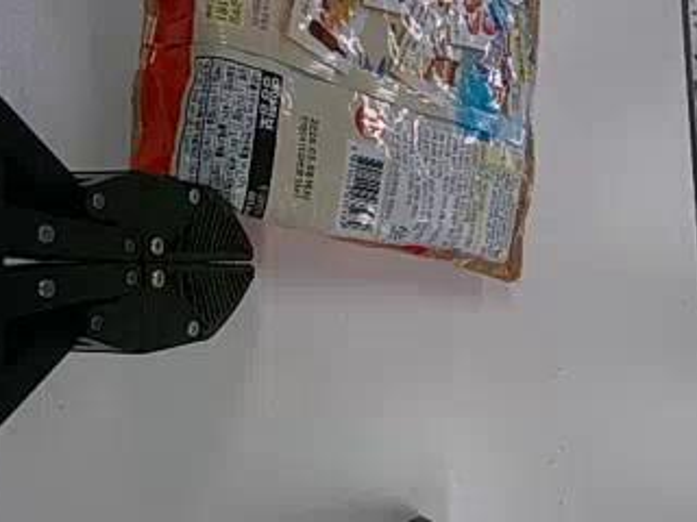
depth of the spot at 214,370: 21.3 cm
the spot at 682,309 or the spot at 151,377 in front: the spot at 151,377
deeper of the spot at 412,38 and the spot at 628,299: the spot at 628,299
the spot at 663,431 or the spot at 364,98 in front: the spot at 364,98
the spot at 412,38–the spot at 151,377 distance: 18.9 cm
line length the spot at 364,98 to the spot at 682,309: 37.3 cm
